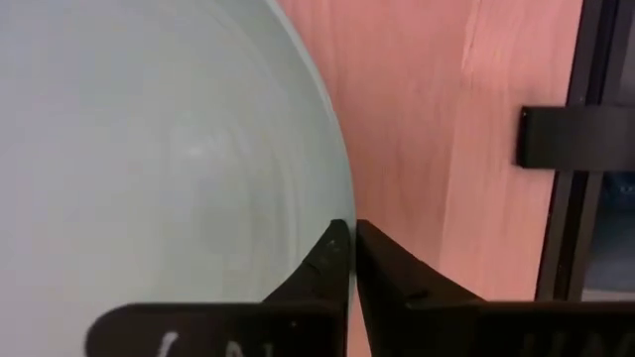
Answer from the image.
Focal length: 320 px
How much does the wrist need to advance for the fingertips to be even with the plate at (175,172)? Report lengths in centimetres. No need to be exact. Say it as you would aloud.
Four centimetres
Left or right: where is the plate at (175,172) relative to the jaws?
Left
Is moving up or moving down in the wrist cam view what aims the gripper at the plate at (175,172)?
Up
